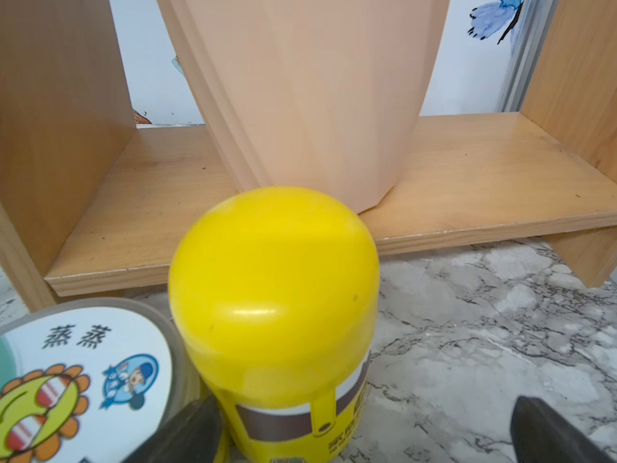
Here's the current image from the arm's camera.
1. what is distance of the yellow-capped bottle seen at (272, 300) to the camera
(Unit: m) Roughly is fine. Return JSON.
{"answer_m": 0.09}
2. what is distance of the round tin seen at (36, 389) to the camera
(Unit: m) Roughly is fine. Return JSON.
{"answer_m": 0.11}
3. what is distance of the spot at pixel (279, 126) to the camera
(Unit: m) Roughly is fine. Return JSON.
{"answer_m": 0.14}
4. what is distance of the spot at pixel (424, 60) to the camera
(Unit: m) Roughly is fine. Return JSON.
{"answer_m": 0.13}
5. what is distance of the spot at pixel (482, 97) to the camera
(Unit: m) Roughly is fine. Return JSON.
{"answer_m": 0.44}
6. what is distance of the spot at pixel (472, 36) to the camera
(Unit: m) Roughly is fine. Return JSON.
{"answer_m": 0.40}
